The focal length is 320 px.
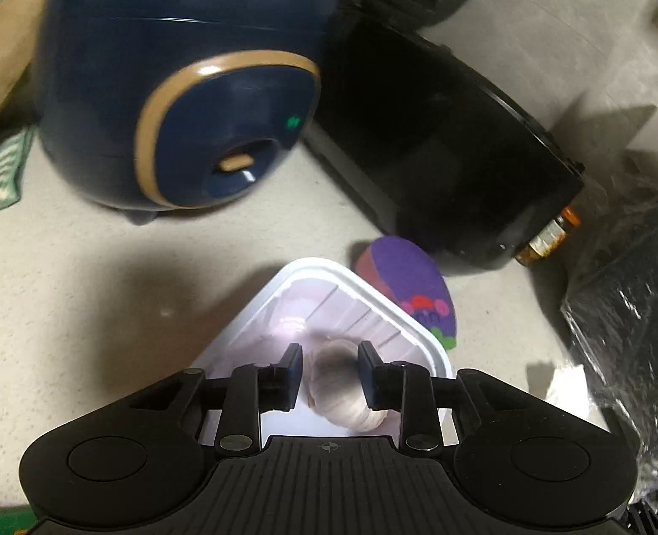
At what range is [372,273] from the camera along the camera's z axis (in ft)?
0.752

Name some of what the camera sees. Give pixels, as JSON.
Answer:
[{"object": "garlic bulb", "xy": [339, 389]}]

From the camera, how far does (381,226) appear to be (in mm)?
306

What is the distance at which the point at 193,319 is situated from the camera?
18.3 cm

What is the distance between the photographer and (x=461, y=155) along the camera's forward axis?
0.703ft

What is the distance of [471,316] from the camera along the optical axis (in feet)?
0.964

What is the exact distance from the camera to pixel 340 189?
12.69 inches

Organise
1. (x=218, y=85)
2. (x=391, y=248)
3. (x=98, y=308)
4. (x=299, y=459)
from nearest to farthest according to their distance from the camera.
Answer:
(x=299, y=459) → (x=218, y=85) → (x=98, y=308) → (x=391, y=248)

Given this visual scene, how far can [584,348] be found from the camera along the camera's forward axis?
0.308m

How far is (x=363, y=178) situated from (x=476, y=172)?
10.5 centimetres

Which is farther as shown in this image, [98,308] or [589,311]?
[589,311]

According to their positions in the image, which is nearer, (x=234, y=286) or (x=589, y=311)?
(x=234, y=286)

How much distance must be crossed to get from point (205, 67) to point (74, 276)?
0.156 metres

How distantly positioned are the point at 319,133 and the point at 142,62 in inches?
8.63

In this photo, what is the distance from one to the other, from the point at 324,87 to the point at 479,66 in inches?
13.05

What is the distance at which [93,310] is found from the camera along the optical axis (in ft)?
0.507

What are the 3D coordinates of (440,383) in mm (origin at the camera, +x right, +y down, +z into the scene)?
(36, 37, 92)

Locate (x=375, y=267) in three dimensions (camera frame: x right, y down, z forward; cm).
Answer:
(3.4, 0.0, 22.7)
